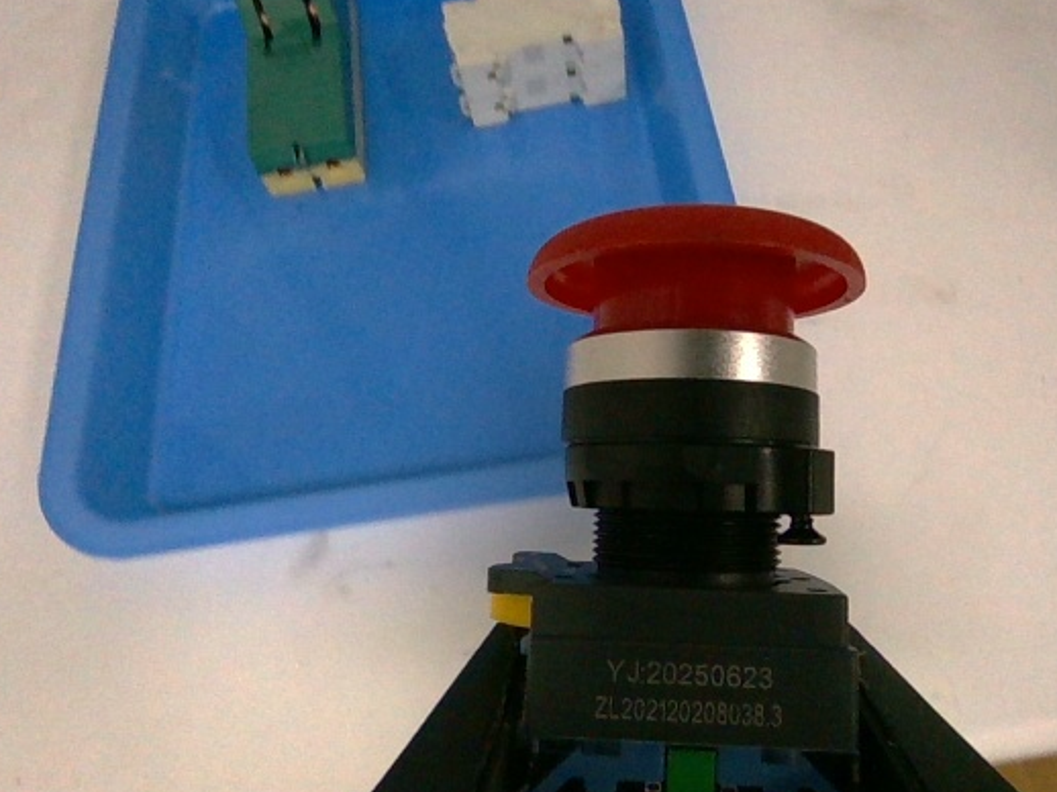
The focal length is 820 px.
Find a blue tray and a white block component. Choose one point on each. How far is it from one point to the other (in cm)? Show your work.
Blue tray: pixel (333, 358), depth ≈ 33.0 cm
White block component: pixel (537, 41), depth ≈ 34.7 cm
Difference in the image plane ≈ 16.0 cm
Depth difference = 34.7 − 33.0 = 1.7 cm
Total distance = √(difference in the image plane² + depth difference²) = √(16.0² + 1.7²) = 16.1 cm
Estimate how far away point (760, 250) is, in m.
0.078
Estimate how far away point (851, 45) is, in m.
0.387
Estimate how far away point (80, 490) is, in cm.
28.1
